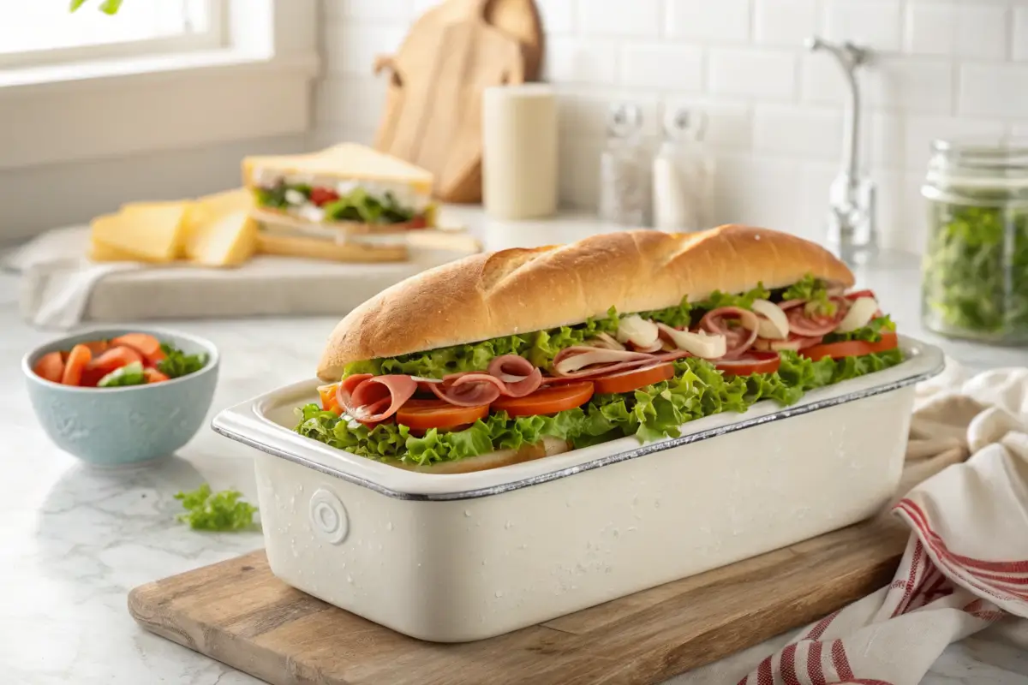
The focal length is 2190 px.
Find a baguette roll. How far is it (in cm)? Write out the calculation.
Pixel: (569, 287)
Edge pixels: (330, 336), (819, 246)
Size in pixels = √((819 − 330)² + (336 − 246)²) = 497 px
Real size ≈ 25.6 cm
Depth = focal length × real size / size in pixels = 2190 × 25.6 / 497 = 112.8 cm
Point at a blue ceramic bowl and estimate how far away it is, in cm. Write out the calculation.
Pixel: (122, 408)
Edge pixels: (36, 412), (212, 396)
Size in pixels = √((212 − 36)² + (412 − 396)²) = 177 px
Real size ≈ 10.3 cm
Depth = focal length × real size / size in pixels = 2190 × 10.3 / 177 = 127.4 cm
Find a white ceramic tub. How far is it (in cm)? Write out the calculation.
Pixel: (569, 509)
Edge pixels: (271, 550), (903, 457)
Size in pixels = √((903 − 271)² + (550 − 457)²) = 639 px
Real size ≈ 31.2 cm
Depth = focal length × real size / size in pixels = 2190 × 31.2 / 639 = 106.9 cm
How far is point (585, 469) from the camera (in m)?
1.042
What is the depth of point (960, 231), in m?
1.481
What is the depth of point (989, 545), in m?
1.141
